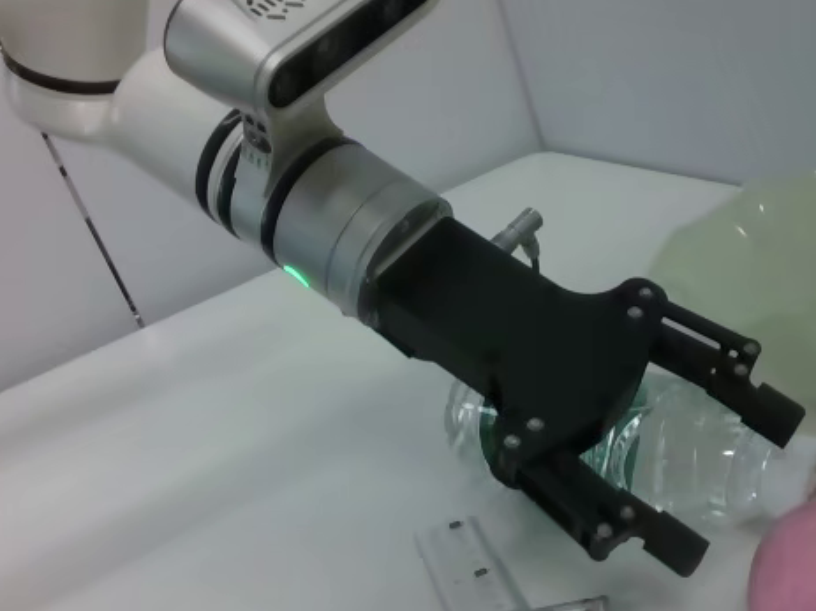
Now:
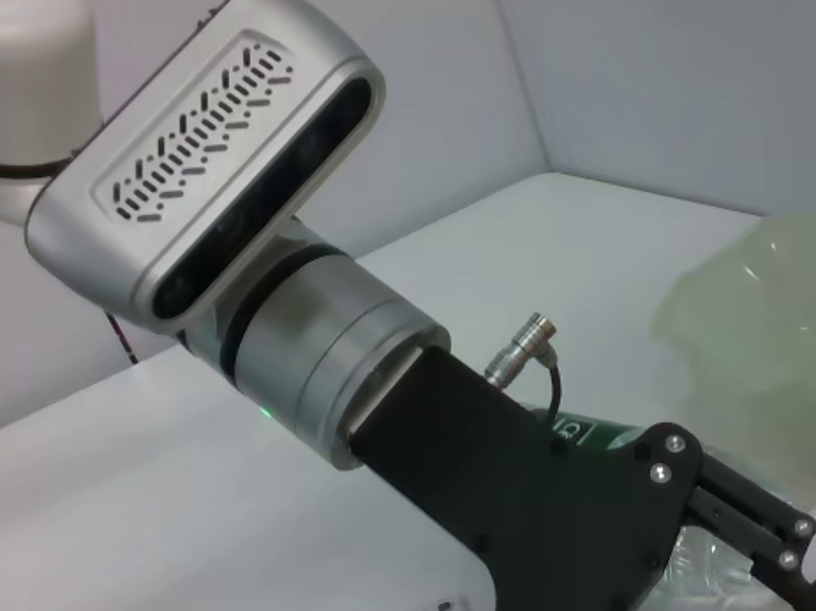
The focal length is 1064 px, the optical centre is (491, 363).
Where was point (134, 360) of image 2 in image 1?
[141, 323]
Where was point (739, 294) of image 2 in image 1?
[728, 249]
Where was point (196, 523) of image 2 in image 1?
[213, 461]
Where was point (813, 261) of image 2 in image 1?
[797, 220]
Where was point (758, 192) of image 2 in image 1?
[745, 165]
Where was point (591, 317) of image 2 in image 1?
[586, 278]
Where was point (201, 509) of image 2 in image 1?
[218, 449]
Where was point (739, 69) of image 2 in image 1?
[729, 46]
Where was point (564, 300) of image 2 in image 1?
[561, 263]
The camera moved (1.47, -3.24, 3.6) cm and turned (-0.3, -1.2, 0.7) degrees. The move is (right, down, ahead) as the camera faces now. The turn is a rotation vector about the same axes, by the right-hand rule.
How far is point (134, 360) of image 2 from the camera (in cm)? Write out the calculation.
In image 1: (141, 323)
Lens distortion: small
Without the rotation = (141, 323) rotated by (0.3, 1.2, -0.7) degrees = (165, 322)
Parallax in y = 322 − 360 = -38 px
Pixels from centre = 322 − 363 = -41 px
Depth = (focal length × move down − pixels from centre × move ahead) / parallax = (1064 × (-3.24) − (-41) × 3.6) / (-38) = (-3447.36 − (-147.6)) / (-38) = -3299.76 / (-38) = 86.8 cm
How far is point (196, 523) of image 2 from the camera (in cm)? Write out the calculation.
In image 1: (213, 461)
Lens distortion: small
Without the rotation = (213, 461) rotated by (0.3, 1.2, -0.7) degrees = (238, 458)
Parallax in y = 458 − 523 = -65 px
Pixels from centre = 458 − 363 = 95 px
Depth = (focal length × move down − pixels from centre × move ahead) / parallax = (1064 × (-3.24) − 95 × 3.6) / (-65) = (-3447.36 − 342) / (-65) = -3789.36 / (-65) = 58.3 cm
